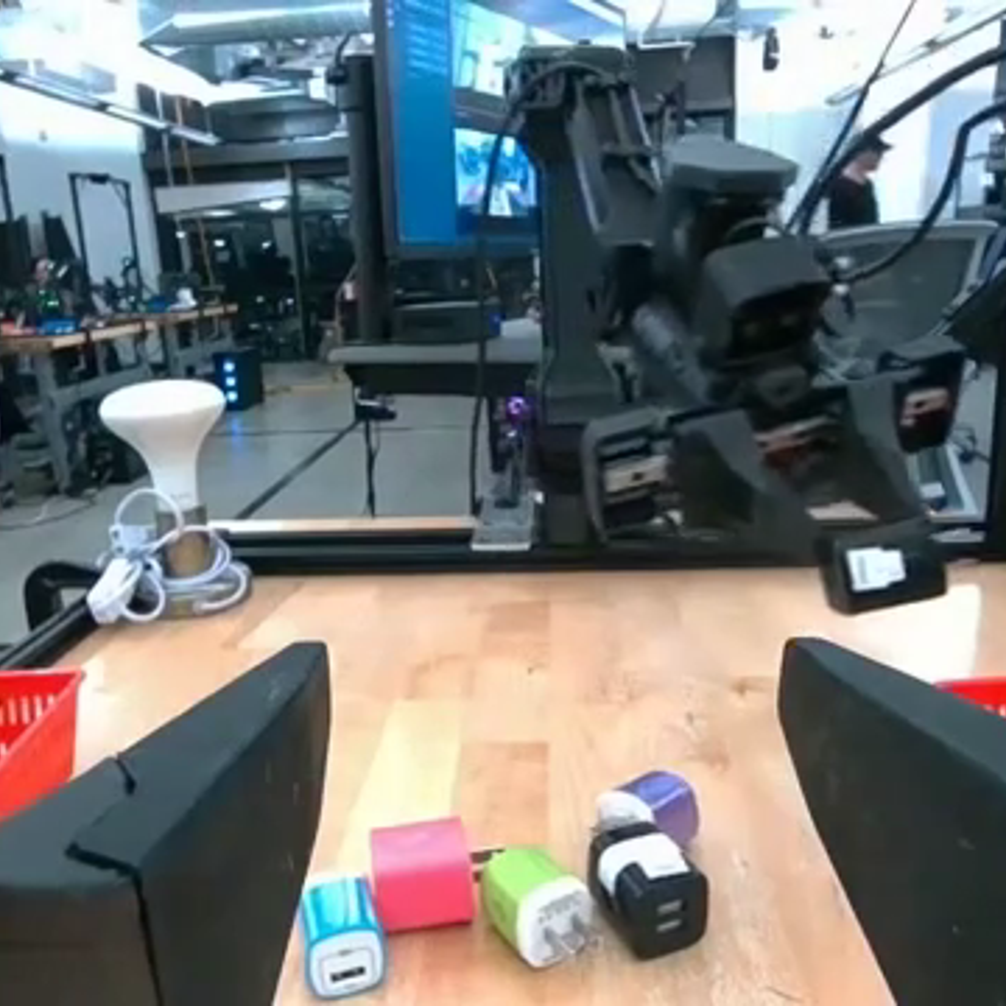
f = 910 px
Is the pink charger at (x=420, y=850)'s width under 0.7 in?
(A) Yes (B) No
B
Along the viewing direction, how far away is the white label at (x=873, y=563)?
(A) 14 in (B) 23 in (C) 9 in
A
Need depth of the pink charger at (x=420, y=850) from the camera.
(A) 15 in (B) 22 in
A
Please report the distance between the lens and the blue charger at (x=339, y=926).
(A) 13 in (B) 24 in (C) 41 in
A
